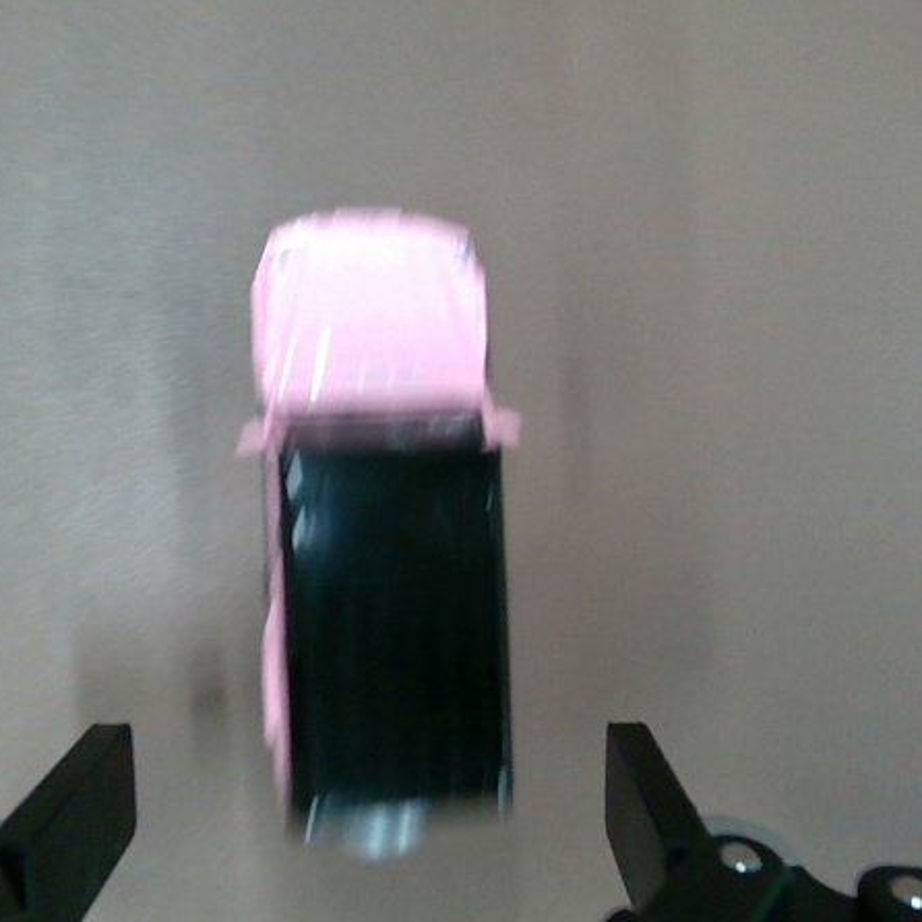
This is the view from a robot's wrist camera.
(1) Report the depth value at the toy at (375, 625). (in cm) Number only.
Solution: 13.5
(2) Is the toy at (375, 625) higher or lower than the gripper's aim point in the wrist camera, and by what distance, in cm?
Solution: up 3.3
